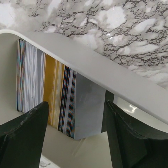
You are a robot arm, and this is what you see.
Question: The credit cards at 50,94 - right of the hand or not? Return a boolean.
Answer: false

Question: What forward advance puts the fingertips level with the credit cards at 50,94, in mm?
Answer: The credit cards at 50,94: 15 mm.

